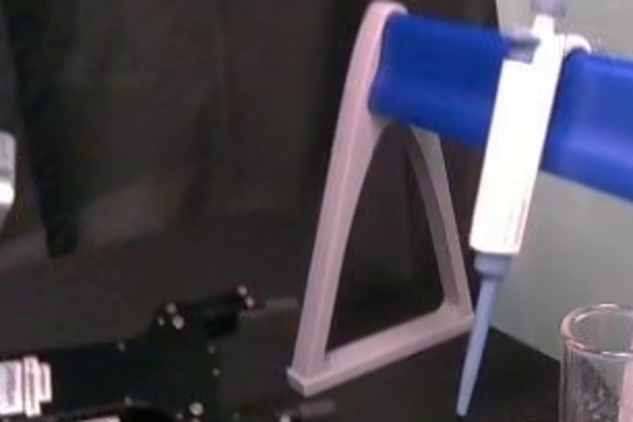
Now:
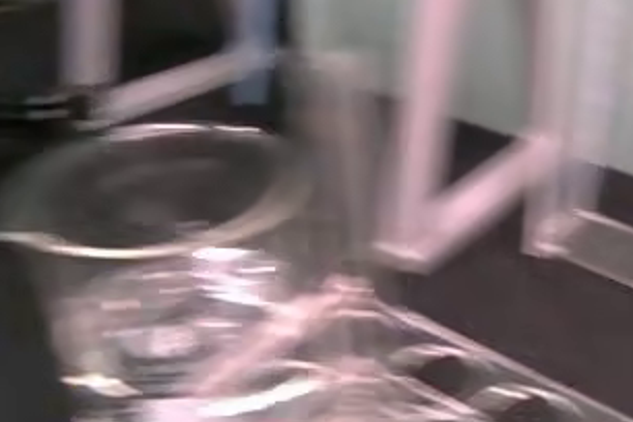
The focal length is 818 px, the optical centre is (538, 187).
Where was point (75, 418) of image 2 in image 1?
out of view
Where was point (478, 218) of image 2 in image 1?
out of view
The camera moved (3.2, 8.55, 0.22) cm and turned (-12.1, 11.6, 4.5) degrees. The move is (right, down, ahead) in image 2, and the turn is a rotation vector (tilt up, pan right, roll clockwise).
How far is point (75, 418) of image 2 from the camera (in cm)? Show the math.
Same point in image 1: out of view, so can't triangulate
Estimated depth ≈ 34.4 cm
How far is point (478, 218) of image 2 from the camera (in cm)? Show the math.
Same point in image 1: out of view, so can't triangulate
Estimated depth ≈ 49.3 cm
